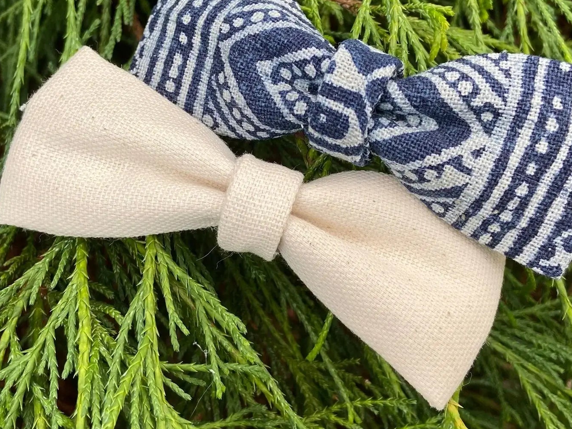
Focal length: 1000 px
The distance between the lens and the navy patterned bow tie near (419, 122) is 203 mm.
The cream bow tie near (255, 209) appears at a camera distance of 203 mm.
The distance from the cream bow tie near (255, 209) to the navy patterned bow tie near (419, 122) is 37 mm.
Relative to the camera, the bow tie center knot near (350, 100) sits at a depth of 196 mm.
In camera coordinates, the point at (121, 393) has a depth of 200 mm.
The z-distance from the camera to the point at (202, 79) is 216 mm.
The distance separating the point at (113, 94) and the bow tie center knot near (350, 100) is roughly 51 mm.
